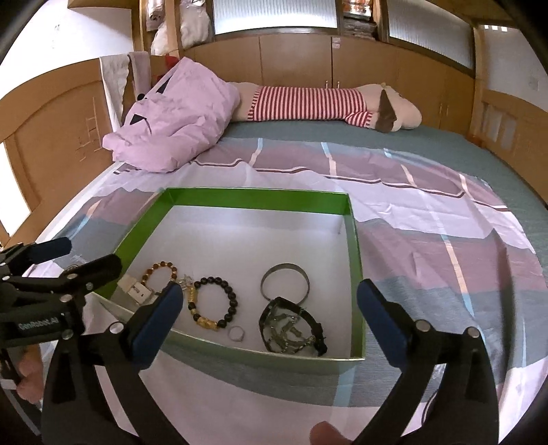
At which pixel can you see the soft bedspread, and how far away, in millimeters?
(445, 240), 268 millimeters

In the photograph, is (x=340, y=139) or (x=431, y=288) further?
(x=340, y=139)

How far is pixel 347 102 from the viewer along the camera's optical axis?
30.15 inches

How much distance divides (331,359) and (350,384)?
0.081 meters

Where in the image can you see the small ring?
[237,333]

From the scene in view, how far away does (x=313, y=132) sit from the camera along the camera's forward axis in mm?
704

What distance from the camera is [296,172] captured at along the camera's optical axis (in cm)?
45.4

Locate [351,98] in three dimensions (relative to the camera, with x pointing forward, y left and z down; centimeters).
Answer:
(76.0, -35.2, -54.6)

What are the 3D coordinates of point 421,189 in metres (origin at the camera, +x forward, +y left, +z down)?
(0.386, -0.342, -0.076)

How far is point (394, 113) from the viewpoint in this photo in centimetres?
67.9

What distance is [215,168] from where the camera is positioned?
0.506m

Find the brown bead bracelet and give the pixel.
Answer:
[161,272]

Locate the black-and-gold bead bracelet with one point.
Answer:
(216, 303)

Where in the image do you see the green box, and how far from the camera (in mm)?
(353, 246), 205 mm

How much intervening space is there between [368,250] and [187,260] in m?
0.255

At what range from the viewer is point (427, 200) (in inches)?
13.88

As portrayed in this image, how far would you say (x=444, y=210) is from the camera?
1.067ft

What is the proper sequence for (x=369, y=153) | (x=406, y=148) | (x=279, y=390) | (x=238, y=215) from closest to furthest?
(x=279, y=390) → (x=238, y=215) → (x=369, y=153) → (x=406, y=148)

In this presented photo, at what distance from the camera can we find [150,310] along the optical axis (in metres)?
0.072

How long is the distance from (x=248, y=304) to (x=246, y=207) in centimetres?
13.5

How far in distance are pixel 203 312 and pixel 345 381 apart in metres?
0.171

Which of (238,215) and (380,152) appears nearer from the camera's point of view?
(238,215)
